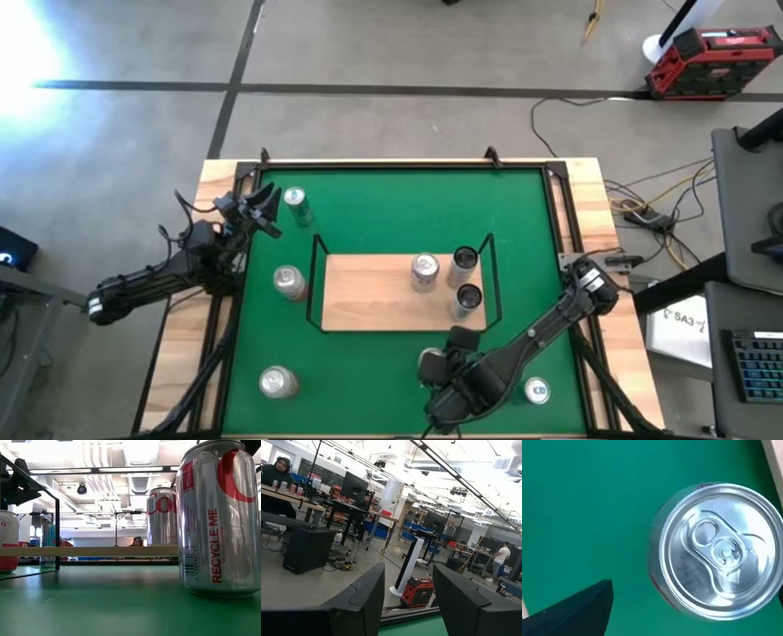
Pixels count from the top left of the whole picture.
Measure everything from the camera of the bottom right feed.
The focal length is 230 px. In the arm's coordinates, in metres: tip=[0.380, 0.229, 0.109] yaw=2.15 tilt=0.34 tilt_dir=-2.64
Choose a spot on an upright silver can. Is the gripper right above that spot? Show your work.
Upright silver can: at (719, 551)
Going straight down, the gripper lands at: (701, 590)
Offset right in the picture ≈ 0.009 m
Offset up in the picture ≈ 0.019 m
Picture right, in the arm's axes = (cos(yaw), sin(yaw)) = (cos(2.15), sin(2.15)) = (-0.547, 0.837)
Picture up, in the arm's axes = (-sin(yaw), cos(yaw)) = (-0.837, -0.547)
Move = offset right · picture right + offset up · picture up = 0.009 · (-0.547, 0.837) + 0.019 · (-0.837, -0.547) = (-0.021, -0.003) m
Target = tip + move = (0.380, 0.229) + (-0.021, -0.003) = (0.359, 0.226) m
Length of the move = √((-0.021)² + (-0.003)²) = 0.021 m
Lined up (within 0.02 m)? 0.021 ≥ 0.02, so no
